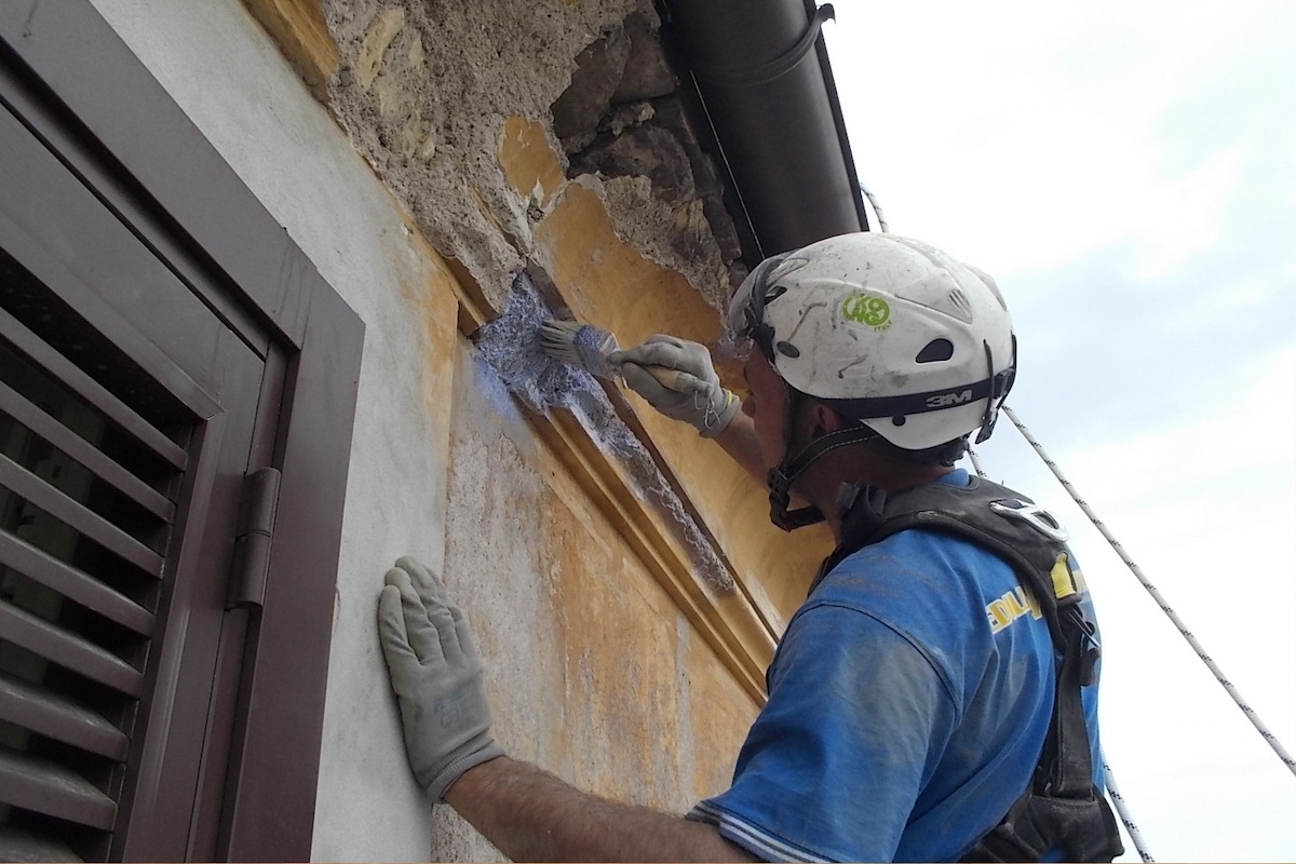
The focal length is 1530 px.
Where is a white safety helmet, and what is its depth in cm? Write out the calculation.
Location: (879, 348)
Endpoints: (731, 329), (1016, 361)
Apparent span = √((1016 − 731)² + (361 − 329)²) = 287 px
Physical span ≈ 29.0 cm
Depth = focal length × physical span / apparent span = 1530 × 29.0 / 287 = 154.6 cm
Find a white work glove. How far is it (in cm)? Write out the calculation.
Location: (433, 676)
Endpoints: (404, 557), (454, 783)
Apparent span = √((454 − 404)² + (783 − 557)²) = 231 px
Physical span ≈ 20.3 cm
Depth = focal length × physical span / apparent span = 1530 × 20.3 / 231 = 134.5 cm
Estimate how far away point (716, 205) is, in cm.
211.8
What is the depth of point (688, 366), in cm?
190.7
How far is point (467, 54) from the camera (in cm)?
167.5
